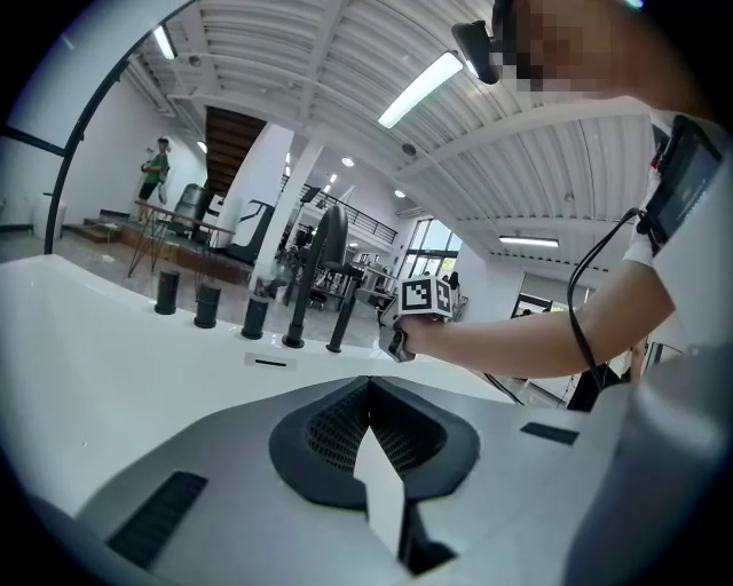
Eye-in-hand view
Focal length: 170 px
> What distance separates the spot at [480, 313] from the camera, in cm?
453.8
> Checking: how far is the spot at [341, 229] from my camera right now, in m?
0.203
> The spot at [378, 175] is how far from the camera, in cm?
302.3
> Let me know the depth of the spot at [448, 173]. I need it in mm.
2434
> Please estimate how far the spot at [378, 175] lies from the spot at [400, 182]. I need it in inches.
18.1
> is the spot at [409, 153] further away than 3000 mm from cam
No
